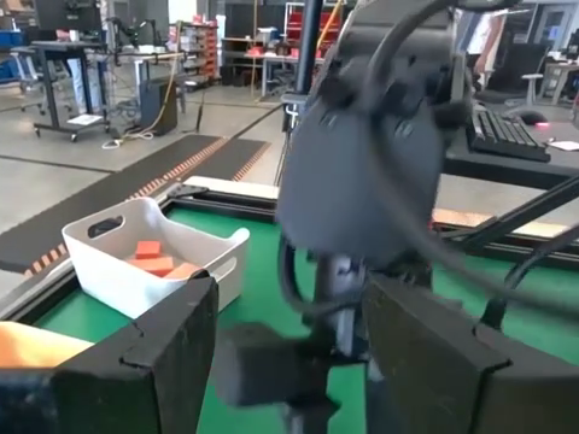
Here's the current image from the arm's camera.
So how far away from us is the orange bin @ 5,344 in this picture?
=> Approximately 31.2 centimetres.
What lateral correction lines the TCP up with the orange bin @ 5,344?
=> 21.4 centimetres to the left.
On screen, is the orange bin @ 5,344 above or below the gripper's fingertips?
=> Below.
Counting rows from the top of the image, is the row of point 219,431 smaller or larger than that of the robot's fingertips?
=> Larger.
